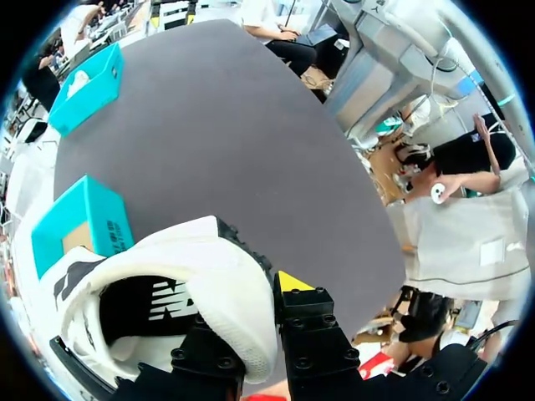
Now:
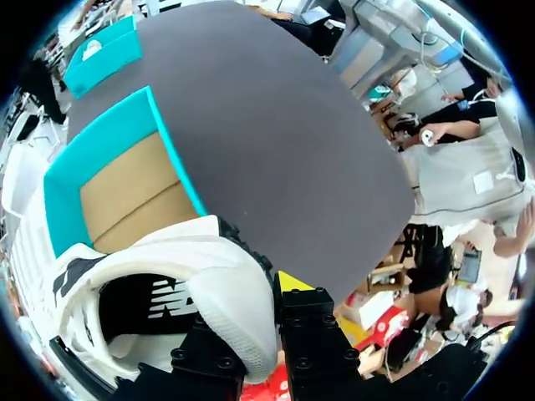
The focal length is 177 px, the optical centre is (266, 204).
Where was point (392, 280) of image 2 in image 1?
[380, 332]
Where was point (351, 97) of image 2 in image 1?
[344, 146]
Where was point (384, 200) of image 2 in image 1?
[362, 282]
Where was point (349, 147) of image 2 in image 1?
[325, 223]
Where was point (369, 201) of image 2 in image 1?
[339, 289]
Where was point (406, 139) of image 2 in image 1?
[416, 173]
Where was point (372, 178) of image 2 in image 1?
[350, 259]
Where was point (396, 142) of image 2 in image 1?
[405, 177]
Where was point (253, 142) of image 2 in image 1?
hidden
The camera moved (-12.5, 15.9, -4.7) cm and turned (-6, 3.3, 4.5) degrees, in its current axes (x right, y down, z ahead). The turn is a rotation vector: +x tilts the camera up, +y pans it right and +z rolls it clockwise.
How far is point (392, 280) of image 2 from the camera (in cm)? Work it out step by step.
In image 1: (380, 332)
Lens distortion: too large to triangulate
Estimated depth ~ 95.9 cm
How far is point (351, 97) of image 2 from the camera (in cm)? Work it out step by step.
In image 1: (344, 146)
Lens distortion: too large to triangulate
Estimated depth ~ 51.3 cm
